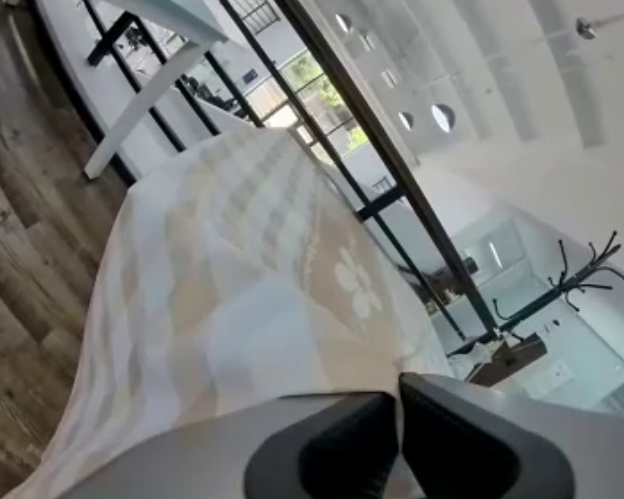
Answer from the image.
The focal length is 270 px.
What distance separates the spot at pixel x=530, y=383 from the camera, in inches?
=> 103.2
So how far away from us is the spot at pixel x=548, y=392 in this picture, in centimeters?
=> 236.3
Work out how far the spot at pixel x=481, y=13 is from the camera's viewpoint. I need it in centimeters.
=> 263.1
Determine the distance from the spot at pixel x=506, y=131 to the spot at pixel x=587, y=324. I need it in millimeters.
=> 3611
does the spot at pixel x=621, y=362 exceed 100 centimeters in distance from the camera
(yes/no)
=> yes
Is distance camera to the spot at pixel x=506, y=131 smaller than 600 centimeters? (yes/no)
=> yes
